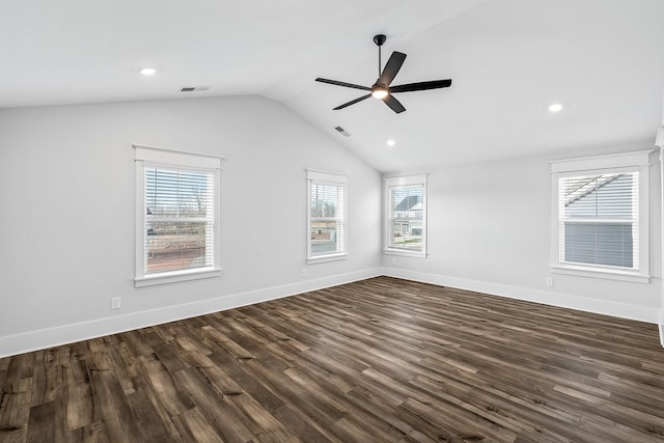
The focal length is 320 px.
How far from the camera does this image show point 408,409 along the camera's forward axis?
7.64 feet

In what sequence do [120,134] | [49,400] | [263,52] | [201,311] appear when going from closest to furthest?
[49,400] → [263,52] → [120,134] → [201,311]

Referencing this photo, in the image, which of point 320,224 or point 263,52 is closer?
point 263,52

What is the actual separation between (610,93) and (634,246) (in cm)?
224

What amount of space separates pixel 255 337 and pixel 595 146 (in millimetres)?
5425

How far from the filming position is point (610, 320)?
4371 mm

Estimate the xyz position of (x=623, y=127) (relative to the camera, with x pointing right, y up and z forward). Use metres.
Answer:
(3.76, 1.22, 4.20)

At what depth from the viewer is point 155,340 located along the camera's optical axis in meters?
3.62

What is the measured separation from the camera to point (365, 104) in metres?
4.98

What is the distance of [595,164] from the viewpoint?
4762 millimetres

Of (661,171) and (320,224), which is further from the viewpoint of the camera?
(320,224)

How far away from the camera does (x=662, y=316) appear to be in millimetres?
3889

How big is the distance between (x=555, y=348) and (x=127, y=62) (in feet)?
15.9

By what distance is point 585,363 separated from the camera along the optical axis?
3061 mm

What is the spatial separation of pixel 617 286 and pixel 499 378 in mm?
3153

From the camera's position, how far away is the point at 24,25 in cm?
168

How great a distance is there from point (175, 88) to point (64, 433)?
336 centimetres

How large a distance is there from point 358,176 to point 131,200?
430cm

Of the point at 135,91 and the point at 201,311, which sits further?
the point at 201,311

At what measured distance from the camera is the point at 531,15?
2.93 metres

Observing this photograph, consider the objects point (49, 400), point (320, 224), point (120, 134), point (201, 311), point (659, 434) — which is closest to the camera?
point (659, 434)

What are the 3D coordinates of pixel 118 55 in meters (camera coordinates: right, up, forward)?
(-1.59, 1.24, 2.42)

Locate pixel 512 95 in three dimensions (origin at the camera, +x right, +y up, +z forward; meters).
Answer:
(2.25, 1.57, 4.06)
